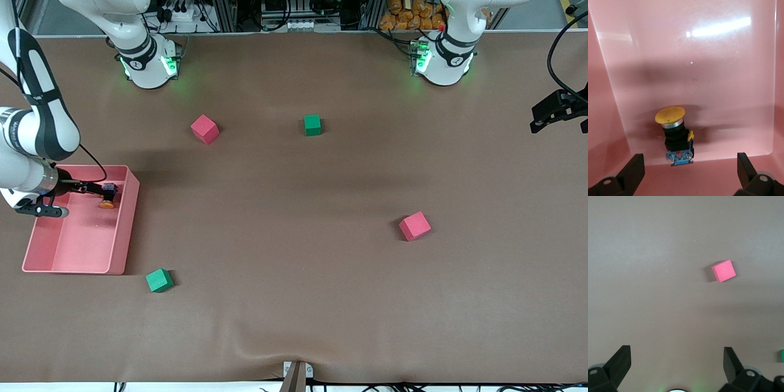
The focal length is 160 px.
**What lateral offset separates the button @ (x=675, y=134) from the gripper's fingertips? Use a full sentence.**
The lateral move that lines the hand up with the button @ (x=675, y=134) is 24 mm to the left.

